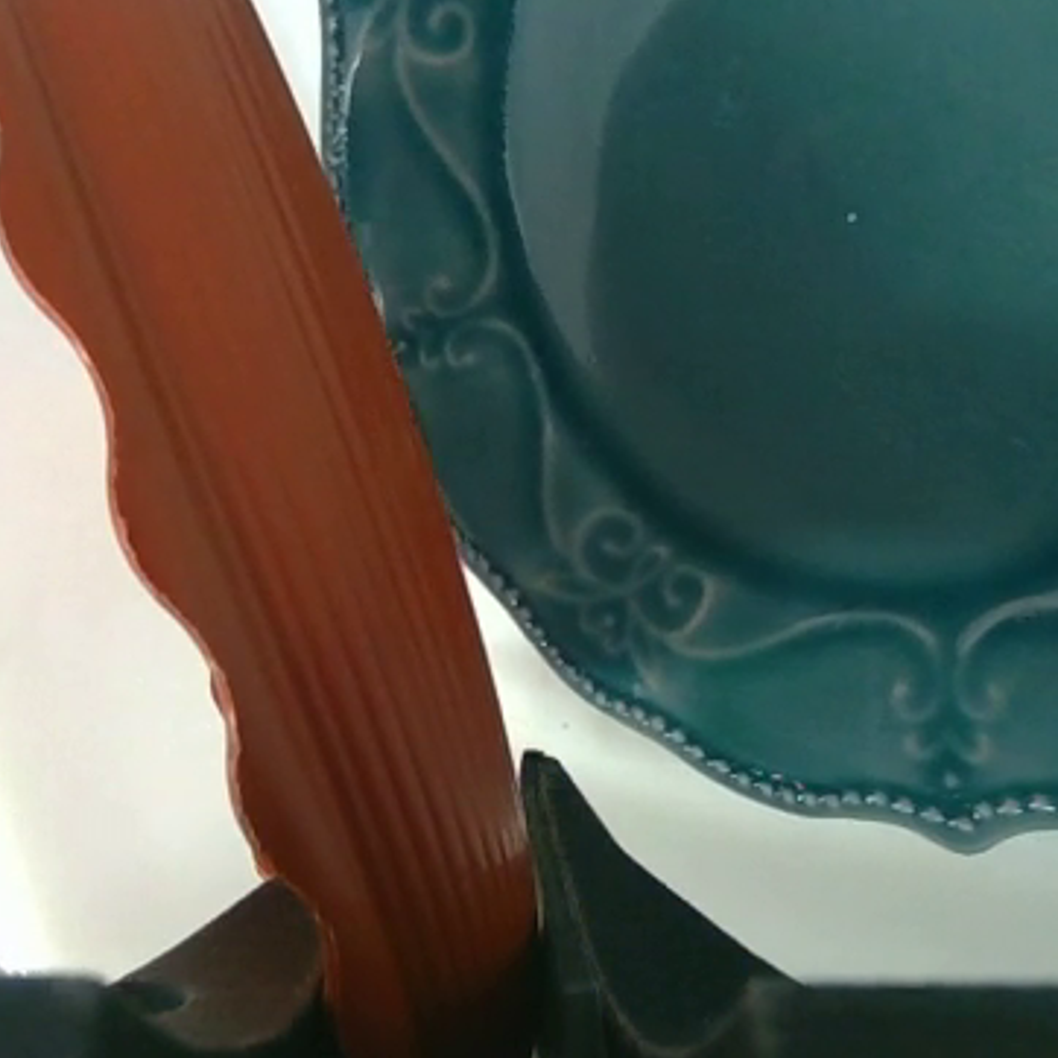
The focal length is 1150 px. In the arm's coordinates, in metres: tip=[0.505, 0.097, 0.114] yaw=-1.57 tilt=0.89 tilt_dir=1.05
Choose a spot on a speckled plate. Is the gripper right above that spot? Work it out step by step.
Speckled plate: at (898, 305)
Where the gripper would land: (772, 619)
Gap right in the picture ≈ 0.011 m
Gap up in the picture ≈ 0.052 m
Picture right, in the arm's axes = (cos(yaw), sin(yaw)) = (cos(-1.57), sin(-1.57)) = (0.001, -1.000)
Picture up, in the arm's axes = (-sin(yaw), cos(yaw)) = (1.000, 0.001)
Move = gap right · picture right + gap up · picture up = 0.011 · (0.001, -1.000) + 0.052 · (1.000, 0.001) = (0.052, -0.011) m
New position = tip + move = (0.505, 0.097) + (0.052, -0.011) = (0.557, 0.086) m
Distance to move = √(0.052² + (-0.011)²) = 0.053 m
Lined up (within 0.02 m)? 0.053 ≥ 0.02, so no
